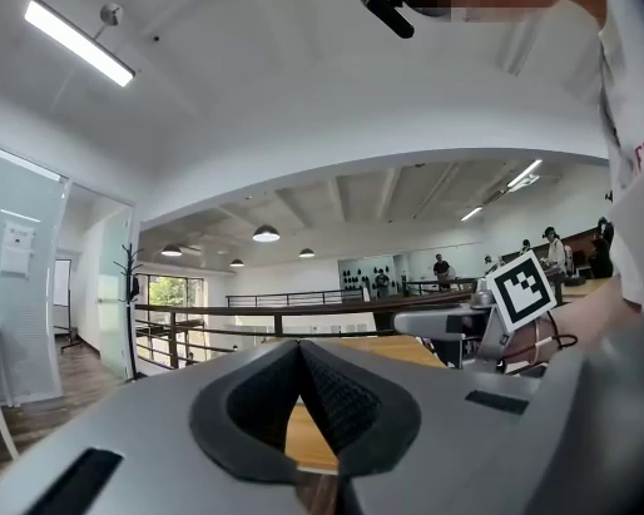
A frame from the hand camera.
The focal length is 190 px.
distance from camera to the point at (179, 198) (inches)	75.6
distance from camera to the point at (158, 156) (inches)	85.7
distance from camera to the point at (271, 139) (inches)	69.9
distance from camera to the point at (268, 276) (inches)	320.6
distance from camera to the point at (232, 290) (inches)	325.0
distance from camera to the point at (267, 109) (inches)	73.5
